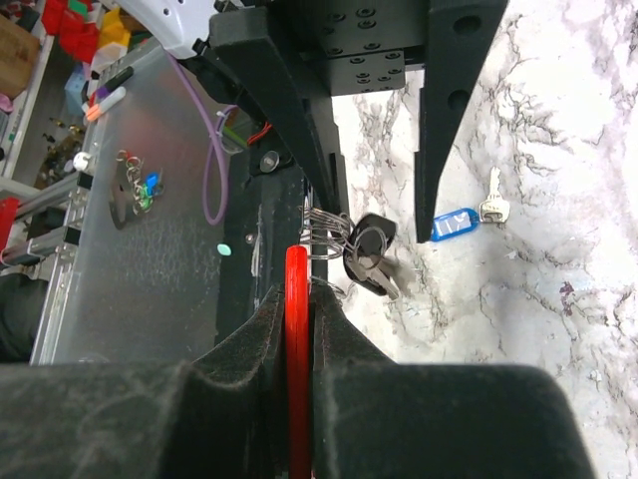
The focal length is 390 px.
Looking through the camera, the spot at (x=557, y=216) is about 30.6 cm away.
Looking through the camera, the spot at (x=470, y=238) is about 33.8 cm away.
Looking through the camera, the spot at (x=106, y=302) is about 61.5 cm away.
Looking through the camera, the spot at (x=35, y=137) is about 215.7 cm away.
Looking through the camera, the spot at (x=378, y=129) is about 42.7 cm away.
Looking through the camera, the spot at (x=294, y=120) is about 15.3 cm away.
